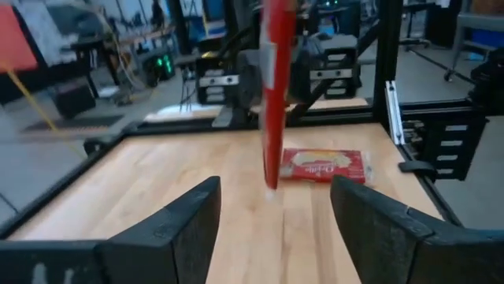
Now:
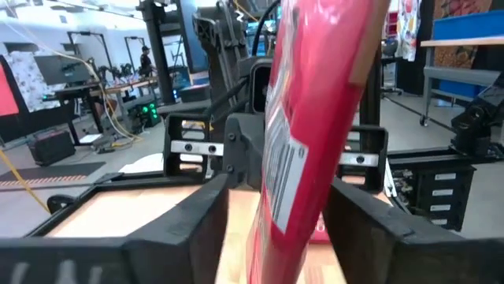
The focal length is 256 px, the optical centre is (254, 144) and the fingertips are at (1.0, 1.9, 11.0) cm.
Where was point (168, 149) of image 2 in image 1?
[197, 85]
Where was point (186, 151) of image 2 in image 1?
[211, 84]
